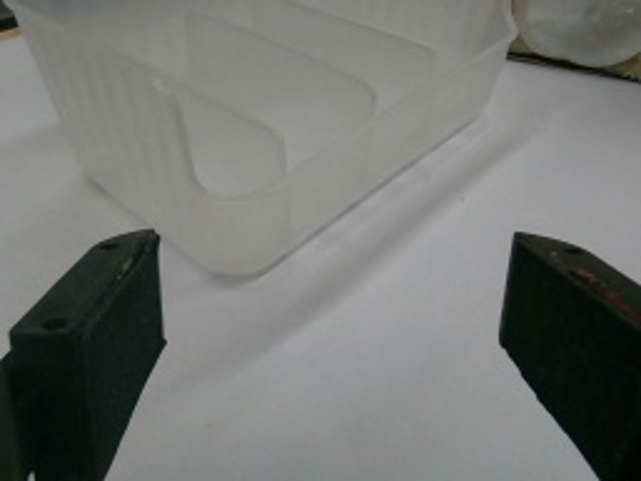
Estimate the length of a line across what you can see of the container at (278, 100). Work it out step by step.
Actual span ≈ 22.6 cm
Edge pixels: (56, 107), (482, 107)
Span in pixels = 482 − 56 = 426 px
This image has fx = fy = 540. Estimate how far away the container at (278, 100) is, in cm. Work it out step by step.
Depth = focal length × actual span / span in pixels = 540 × 22.6 / 426 = 28.6 cm
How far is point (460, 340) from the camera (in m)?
0.205
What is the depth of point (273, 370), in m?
0.195
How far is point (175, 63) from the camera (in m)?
0.293
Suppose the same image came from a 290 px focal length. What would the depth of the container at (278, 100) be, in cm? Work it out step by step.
Depth = focal length × actual span / span in pixels = 290 × 22.6 / 426 = 15.4 cm
